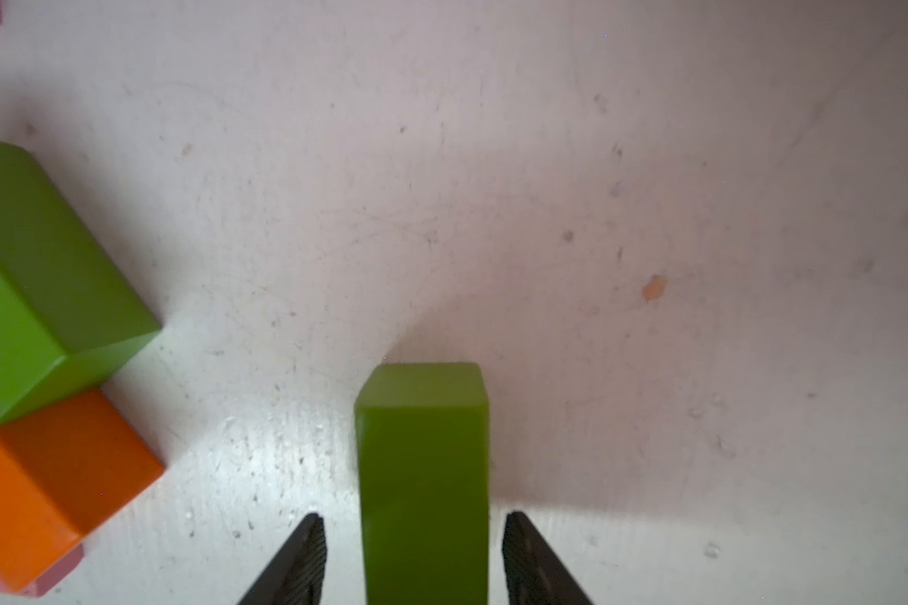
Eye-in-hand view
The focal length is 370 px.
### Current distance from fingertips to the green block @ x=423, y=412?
3.6 centimeters

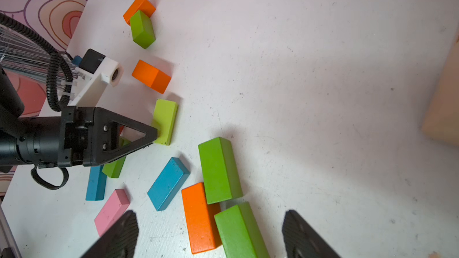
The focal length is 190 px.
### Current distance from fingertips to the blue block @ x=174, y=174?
16.6 centimeters

